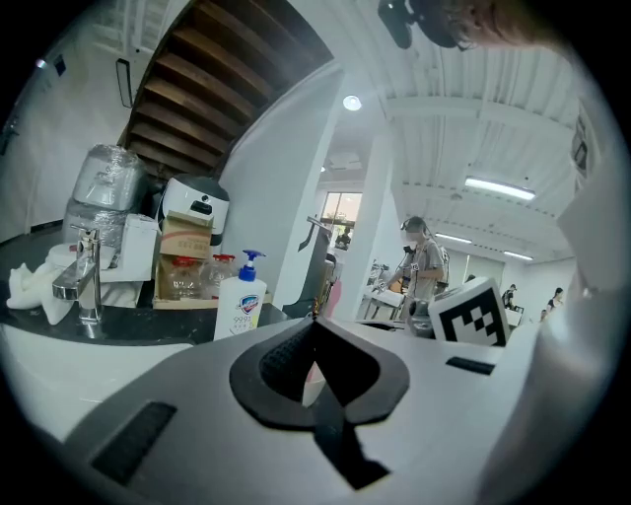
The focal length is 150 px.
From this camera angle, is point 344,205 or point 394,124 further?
point 344,205

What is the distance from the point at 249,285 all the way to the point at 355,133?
270.7cm

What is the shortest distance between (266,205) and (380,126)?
1609 mm

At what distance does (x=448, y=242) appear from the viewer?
3740mm

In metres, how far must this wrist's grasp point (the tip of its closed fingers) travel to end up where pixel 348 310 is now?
1.442

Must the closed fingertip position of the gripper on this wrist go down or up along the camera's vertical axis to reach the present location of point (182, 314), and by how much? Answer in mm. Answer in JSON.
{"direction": "down", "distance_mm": 106}

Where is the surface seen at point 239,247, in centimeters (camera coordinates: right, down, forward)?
(-59.2, -1.9, 109.0)

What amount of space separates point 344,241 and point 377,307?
8.258 ft

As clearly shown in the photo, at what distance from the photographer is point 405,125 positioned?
1404 mm

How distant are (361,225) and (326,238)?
37.5 cm

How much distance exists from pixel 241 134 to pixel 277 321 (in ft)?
6.306

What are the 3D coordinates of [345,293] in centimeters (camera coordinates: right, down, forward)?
(30.9, 44.2, 144.0)

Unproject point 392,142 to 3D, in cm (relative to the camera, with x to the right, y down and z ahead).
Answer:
(90.5, -124.3, 138.7)

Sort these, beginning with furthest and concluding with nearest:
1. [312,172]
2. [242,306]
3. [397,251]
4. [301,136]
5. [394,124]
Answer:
[397,251]
[394,124]
[301,136]
[312,172]
[242,306]

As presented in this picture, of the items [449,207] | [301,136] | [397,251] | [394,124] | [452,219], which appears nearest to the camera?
[301,136]

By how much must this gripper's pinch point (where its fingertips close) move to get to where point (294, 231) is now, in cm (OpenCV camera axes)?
(-12.2, -15.6, 71.0)

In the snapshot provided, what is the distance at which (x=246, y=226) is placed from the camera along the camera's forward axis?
1073 mm

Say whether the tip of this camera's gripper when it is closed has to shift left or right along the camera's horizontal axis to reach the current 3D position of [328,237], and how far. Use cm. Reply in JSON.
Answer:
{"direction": "right", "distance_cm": 13.8}

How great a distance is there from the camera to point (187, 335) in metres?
0.227

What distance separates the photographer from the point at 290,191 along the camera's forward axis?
86.7cm

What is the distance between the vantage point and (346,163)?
289.0 centimetres

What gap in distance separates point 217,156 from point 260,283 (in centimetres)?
211.3

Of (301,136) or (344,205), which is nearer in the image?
(301,136)

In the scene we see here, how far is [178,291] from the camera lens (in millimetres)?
612

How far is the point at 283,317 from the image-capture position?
1.466 ft

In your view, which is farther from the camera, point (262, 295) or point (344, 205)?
point (344, 205)

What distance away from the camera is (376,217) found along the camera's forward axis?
4.551ft
